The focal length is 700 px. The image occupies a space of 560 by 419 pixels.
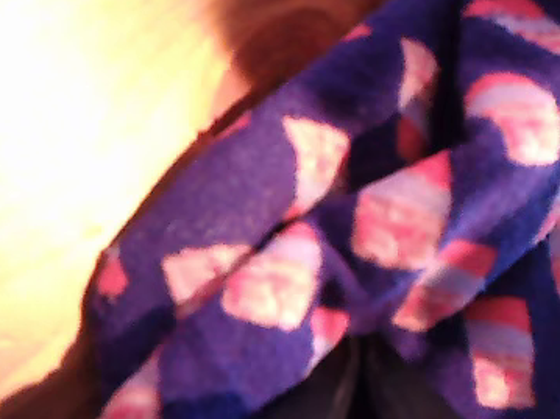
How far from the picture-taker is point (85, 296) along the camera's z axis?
0.111 m

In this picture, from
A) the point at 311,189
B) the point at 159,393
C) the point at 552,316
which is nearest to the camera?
the point at 159,393

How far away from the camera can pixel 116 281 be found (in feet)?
0.348

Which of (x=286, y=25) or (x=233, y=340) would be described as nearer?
(x=233, y=340)

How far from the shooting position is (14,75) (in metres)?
0.104

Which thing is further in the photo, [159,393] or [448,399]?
[448,399]

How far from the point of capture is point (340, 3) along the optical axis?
133 mm

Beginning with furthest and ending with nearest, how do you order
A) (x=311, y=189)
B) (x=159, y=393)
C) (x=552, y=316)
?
(x=552, y=316)
(x=311, y=189)
(x=159, y=393)

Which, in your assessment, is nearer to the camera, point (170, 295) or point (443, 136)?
point (170, 295)

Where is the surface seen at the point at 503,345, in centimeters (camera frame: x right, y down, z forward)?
(4.3, 2.7, 13.4)

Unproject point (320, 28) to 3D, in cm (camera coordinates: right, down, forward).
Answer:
(0.8, -3.4, 13.1)

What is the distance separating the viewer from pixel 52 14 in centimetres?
10.6

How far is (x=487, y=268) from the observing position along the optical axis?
12.4 centimetres

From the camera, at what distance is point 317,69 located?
0.121m

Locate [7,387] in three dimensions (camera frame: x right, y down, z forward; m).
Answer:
(-0.039, 0.026, 0.106)

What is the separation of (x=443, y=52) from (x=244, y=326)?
0.067 meters

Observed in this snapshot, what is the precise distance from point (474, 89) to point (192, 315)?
6.2cm

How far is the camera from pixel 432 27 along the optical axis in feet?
0.424

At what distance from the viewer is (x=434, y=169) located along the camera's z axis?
11.2 cm

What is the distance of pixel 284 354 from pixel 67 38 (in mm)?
56

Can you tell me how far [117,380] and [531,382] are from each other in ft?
0.256

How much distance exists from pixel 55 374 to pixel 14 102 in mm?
41

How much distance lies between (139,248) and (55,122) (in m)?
0.022
